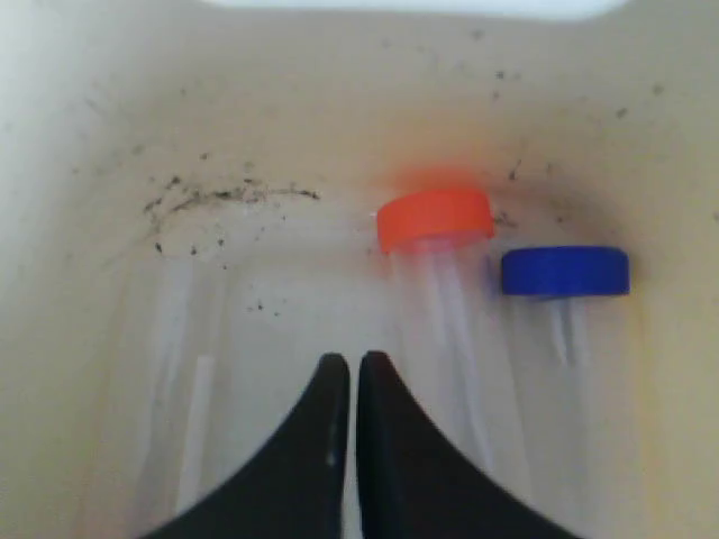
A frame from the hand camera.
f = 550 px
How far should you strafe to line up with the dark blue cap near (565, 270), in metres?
0.059 metres to the right
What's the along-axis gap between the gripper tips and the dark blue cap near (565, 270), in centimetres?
4.2 centimetres
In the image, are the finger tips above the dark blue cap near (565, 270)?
no
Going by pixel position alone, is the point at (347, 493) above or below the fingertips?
below
